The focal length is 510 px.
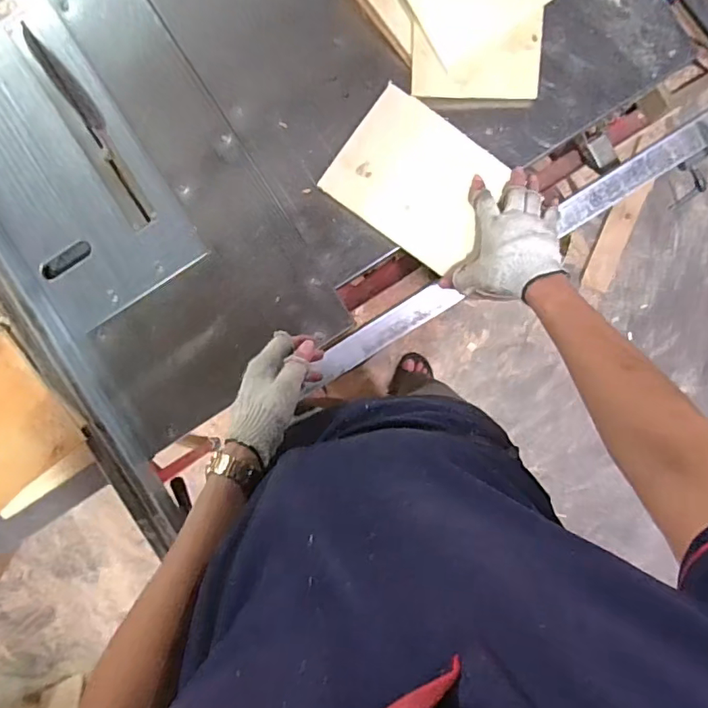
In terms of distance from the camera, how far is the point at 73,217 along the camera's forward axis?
2.248ft

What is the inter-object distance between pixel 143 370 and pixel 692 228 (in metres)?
1.334

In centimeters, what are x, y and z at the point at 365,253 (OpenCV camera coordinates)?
(1.7, -13.4, 66.9)

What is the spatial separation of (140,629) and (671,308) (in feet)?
4.414

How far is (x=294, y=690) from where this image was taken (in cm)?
25.5

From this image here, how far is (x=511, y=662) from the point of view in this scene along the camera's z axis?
0.217 meters

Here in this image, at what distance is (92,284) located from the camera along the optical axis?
2.269ft

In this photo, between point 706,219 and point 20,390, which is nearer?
point 20,390

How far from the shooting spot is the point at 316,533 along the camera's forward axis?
35.9cm

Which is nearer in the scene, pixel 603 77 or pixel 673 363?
pixel 603 77

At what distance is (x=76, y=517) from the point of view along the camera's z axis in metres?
1.393

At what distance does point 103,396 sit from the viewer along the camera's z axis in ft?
2.232

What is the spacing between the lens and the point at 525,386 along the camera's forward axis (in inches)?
52.10

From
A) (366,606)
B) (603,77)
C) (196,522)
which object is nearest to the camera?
(366,606)

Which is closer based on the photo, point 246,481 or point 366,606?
point 366,606

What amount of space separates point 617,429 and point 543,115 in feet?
1.413

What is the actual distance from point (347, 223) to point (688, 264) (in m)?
1.063

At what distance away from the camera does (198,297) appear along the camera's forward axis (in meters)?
0.686

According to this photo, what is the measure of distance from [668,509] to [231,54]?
707 mm

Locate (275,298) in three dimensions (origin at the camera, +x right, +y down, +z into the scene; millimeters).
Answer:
(-103, -76, 681)

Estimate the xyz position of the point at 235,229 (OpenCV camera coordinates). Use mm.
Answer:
(-156, -167, 680)

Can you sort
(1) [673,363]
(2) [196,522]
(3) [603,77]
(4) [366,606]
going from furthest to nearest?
1. (1) [673,363]
2. (3) [603,77]
3. (2) [196,522]
4. (4) [366,606]

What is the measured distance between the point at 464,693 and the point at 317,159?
61.3 cm
